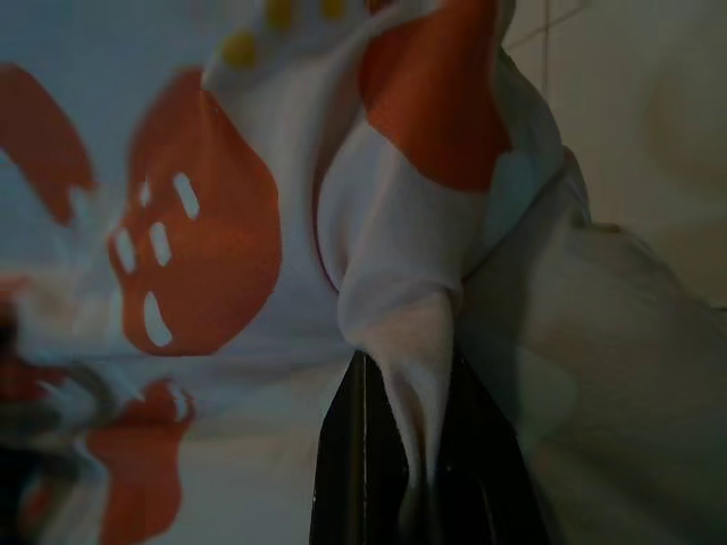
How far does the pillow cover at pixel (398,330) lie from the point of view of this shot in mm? That's 79 millimeters.
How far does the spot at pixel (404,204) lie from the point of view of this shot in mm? That's 85 millimeters.
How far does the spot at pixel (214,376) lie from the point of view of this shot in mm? That's 135 millimeters.
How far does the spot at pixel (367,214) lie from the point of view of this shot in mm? That's 90 millimeters.
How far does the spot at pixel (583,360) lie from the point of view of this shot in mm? That's 92 millimeters.
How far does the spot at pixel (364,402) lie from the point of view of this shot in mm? That's 70 millimeters.
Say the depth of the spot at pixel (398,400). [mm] Estimated at 72 millimeters.
